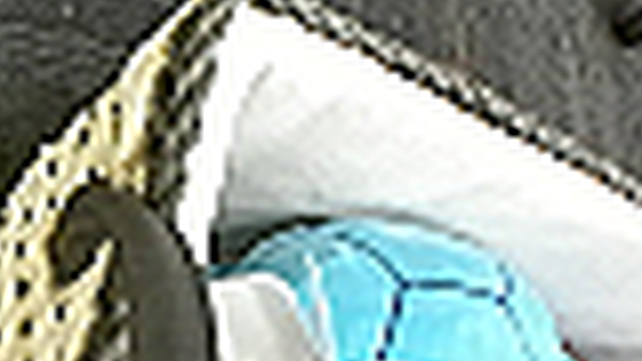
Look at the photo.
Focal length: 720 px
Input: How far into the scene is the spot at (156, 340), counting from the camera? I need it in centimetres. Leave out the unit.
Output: 11.0
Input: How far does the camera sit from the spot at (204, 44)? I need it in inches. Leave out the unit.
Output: 7.3
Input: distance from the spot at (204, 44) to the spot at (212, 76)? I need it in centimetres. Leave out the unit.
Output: 1.0
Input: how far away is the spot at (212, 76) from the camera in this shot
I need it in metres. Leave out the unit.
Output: 0.181
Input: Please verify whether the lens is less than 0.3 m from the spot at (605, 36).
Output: no
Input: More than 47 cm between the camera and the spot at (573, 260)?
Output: no
